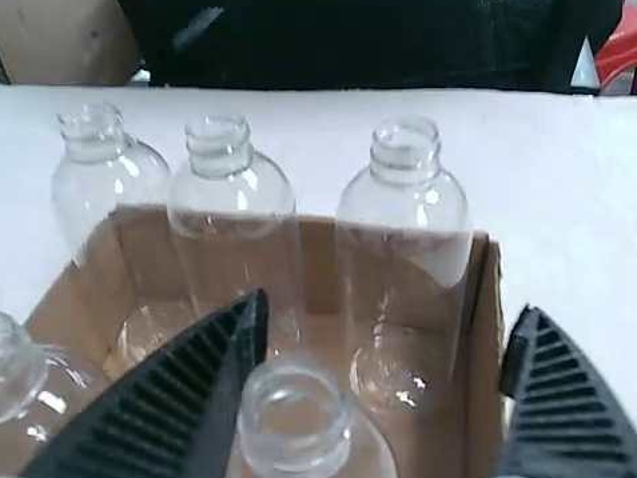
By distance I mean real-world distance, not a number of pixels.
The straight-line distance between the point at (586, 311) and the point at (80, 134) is two hundred twenty-three millimetres.
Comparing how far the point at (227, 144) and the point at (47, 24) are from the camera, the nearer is the point at (227, 144).
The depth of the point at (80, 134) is one hundred eighty-nine millimetres.
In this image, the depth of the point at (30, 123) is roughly four hundred seventeen millimetres.
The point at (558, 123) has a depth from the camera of three hundred ninety-two millimetres.
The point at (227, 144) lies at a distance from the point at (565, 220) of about two hundred twelve millimetres.
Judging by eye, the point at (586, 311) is two hundred seventy-four millimetres from the camera.
